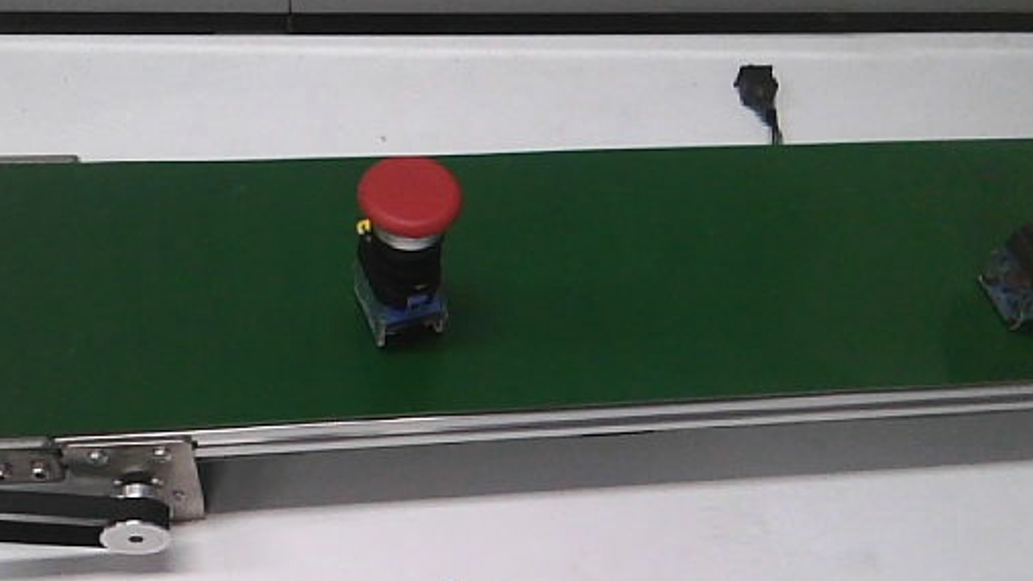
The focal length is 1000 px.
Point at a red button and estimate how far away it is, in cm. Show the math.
Pixel: (410, 194)
Edge pixels: (359, 197), (461, 197)
Size in the image = 461 - 359 = 102 px
Physical size ~ 3.7 cm
Distance = focal length * physical size / size in the image = 1000 * 3.7 / 102 = 36.3 cm
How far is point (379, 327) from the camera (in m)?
0.405
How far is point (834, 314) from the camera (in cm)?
44.1
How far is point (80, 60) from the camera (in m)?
0.594
